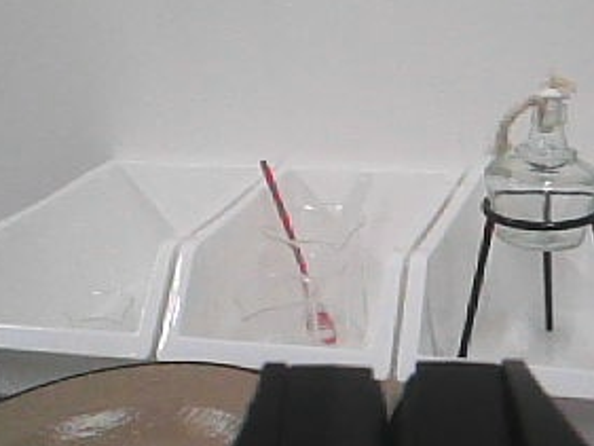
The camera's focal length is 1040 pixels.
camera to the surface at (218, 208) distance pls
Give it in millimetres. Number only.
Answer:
893
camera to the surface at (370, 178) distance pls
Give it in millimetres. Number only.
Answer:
836
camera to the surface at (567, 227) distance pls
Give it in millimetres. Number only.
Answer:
643
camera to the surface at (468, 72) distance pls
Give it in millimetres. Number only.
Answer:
787
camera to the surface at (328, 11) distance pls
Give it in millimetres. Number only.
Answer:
810
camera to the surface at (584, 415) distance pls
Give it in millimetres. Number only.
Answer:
606
